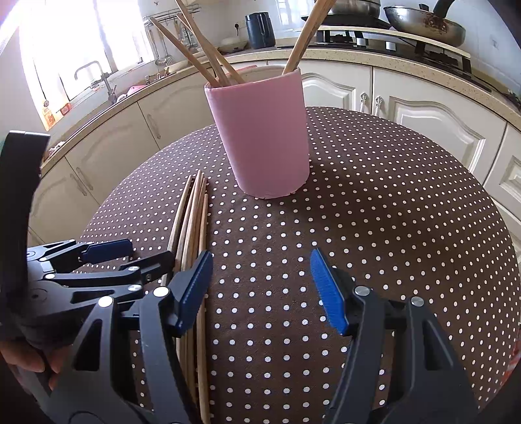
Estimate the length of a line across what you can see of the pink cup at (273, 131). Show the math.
Actual span ≈ 7.3 cm
Edges: (221, 139), (306, 126)
Apparent span = √((306 − 221)² + (139 − 126)²) = 86 px
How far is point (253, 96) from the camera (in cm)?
12.4
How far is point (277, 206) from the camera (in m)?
0.185
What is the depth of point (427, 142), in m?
0.210
